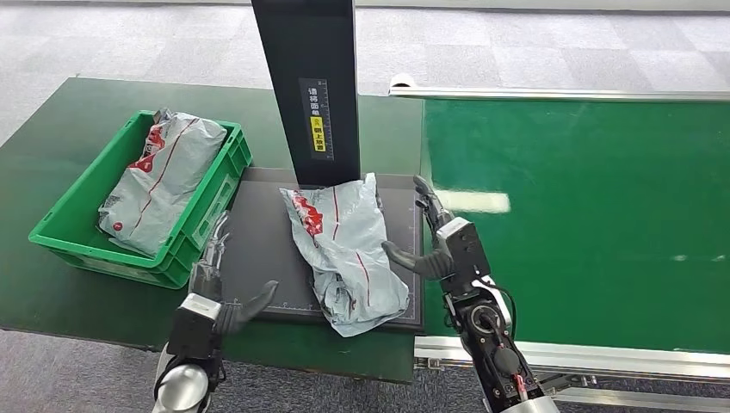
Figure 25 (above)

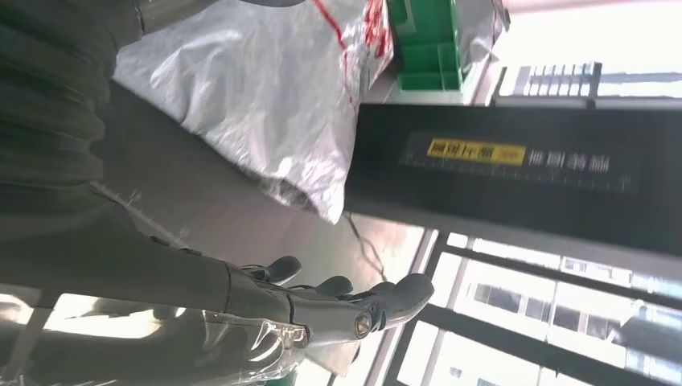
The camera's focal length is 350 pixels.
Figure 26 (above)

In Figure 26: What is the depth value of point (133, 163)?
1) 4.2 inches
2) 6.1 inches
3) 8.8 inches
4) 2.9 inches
3)
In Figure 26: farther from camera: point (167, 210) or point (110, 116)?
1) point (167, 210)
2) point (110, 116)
1)
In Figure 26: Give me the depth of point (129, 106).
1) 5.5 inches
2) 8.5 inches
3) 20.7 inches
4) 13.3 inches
2)
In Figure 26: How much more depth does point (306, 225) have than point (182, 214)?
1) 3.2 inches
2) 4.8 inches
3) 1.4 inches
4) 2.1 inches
2)
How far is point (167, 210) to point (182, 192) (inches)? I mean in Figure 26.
0.6 inches.
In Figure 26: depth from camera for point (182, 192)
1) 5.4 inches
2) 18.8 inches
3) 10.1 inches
3)
